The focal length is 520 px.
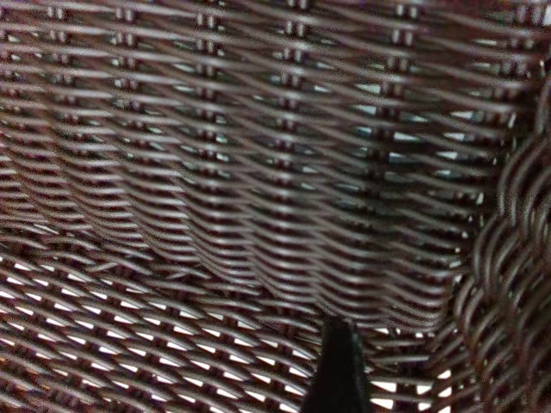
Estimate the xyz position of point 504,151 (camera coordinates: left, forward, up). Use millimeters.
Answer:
(-67, 150, 17)

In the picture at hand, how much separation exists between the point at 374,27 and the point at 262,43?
3.3 centimetres

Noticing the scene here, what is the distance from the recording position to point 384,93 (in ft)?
0.50

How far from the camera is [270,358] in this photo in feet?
0.68

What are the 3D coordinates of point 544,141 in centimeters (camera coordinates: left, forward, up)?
(-7.5, 14.4, 1.9)

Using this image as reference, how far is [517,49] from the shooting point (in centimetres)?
13.6

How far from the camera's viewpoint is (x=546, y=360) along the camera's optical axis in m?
0.12

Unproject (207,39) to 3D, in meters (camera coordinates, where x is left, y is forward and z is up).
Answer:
(0.019, 0.161, 0.053)

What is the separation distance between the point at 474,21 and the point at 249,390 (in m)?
0.15

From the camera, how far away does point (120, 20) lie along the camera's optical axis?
167mm

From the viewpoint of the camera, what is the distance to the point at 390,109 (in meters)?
0.15

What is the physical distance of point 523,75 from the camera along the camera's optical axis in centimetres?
13.8

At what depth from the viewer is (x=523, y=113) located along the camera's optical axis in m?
0.14

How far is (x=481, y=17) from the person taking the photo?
0.14 m
